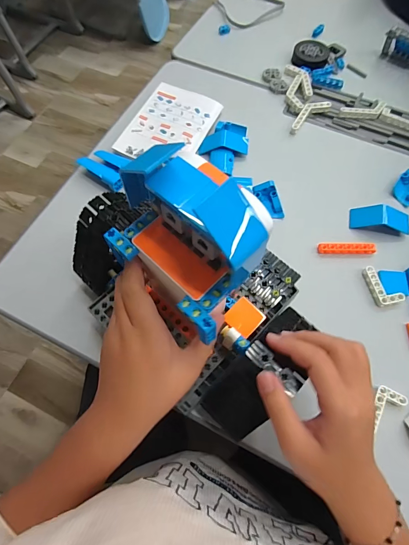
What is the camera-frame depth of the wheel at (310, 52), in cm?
55.6
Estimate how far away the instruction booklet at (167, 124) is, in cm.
49.3
